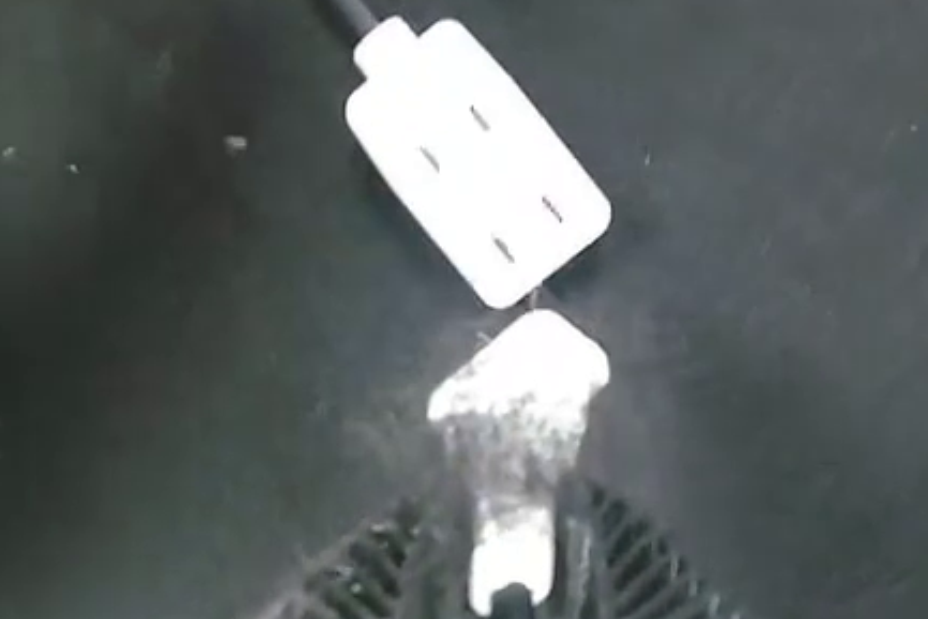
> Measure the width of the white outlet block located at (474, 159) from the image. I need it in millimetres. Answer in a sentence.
From the image, the width of the white outlet block located at (474, 159) is estimated at 31 mm.
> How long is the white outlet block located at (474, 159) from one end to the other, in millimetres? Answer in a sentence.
A ruler laid along the white outlet block located at (474, 159) would read about 58 mm.
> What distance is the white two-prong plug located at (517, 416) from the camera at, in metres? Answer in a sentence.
The camera is separated from the white two-prong plug located at (517, 416) by 0.12 m.
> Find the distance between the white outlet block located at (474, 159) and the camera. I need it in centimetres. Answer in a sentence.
The z-distance from the camera to the white outlet block located at (474, 159) is 19 cm.
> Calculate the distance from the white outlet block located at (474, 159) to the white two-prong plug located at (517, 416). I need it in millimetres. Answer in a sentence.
In the real scene, the white outlet block located at (474, 159) and the white two-prong plug located at (517, 416) are separated by 86 mm, point to point.
